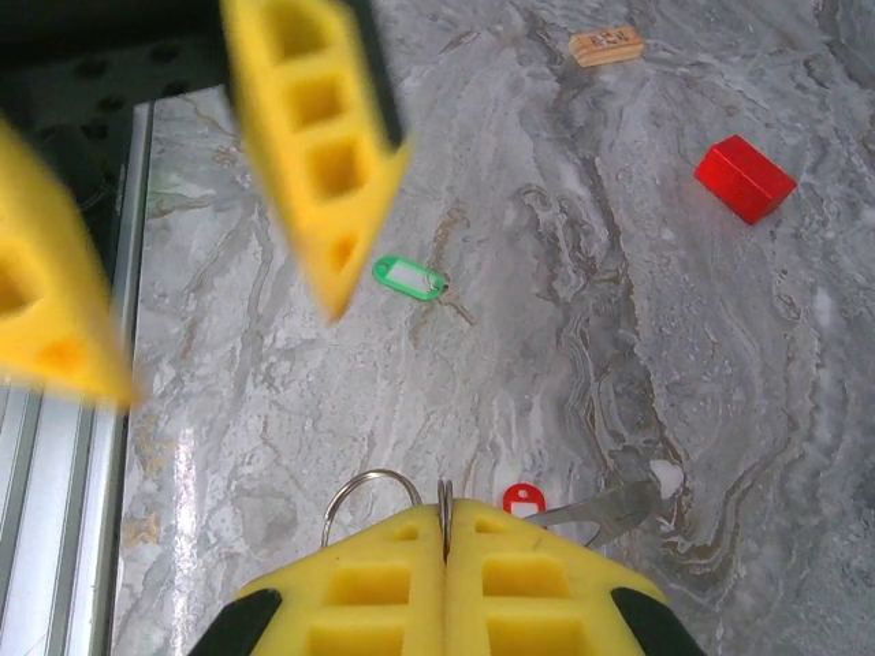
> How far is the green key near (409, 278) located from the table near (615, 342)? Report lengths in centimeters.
Looks like 13.9 centimeters.
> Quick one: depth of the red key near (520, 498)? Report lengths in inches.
I'd say 11.4 inches.
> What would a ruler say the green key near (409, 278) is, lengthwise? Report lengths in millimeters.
About 49 millimeters, I think.
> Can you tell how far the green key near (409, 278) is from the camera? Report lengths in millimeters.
Roughly 351 millimeters.
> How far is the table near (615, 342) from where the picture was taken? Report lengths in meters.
Somewhere near 0.341 meters.
